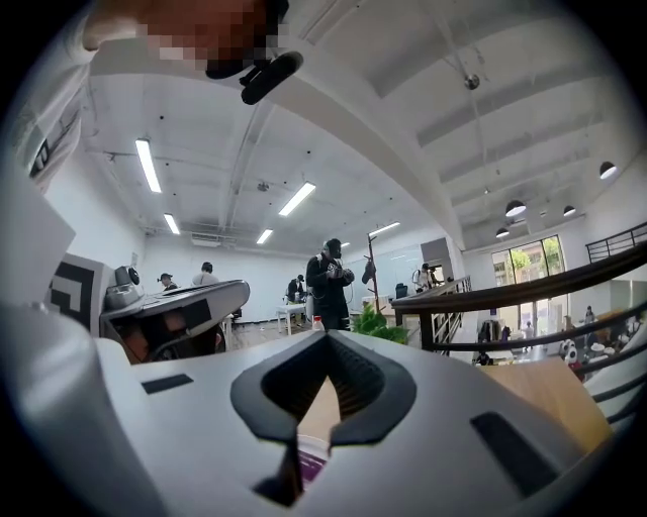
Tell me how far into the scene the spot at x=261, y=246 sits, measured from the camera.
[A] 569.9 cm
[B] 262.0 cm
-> A
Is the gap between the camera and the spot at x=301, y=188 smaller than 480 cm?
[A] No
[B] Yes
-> B
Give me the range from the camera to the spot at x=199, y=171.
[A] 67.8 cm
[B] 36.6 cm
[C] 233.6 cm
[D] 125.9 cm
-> C
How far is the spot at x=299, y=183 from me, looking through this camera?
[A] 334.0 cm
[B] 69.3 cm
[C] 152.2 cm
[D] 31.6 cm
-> A
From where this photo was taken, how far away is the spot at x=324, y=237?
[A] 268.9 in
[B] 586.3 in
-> A
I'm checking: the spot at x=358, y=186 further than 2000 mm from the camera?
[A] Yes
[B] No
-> A
